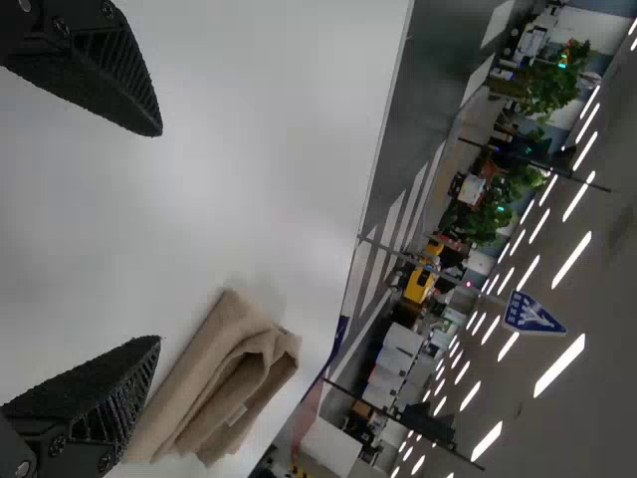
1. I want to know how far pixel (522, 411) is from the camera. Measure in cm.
The depth is 530.7 cm.
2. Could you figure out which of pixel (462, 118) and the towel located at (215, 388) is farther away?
Pixel (462, 118) sits farther back.
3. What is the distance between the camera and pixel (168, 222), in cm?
29.5 cm or so.
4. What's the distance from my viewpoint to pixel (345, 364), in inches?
It's 276.5 in away.
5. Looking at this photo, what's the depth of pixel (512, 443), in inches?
204.0 in or so.
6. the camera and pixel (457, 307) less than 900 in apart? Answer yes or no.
yes
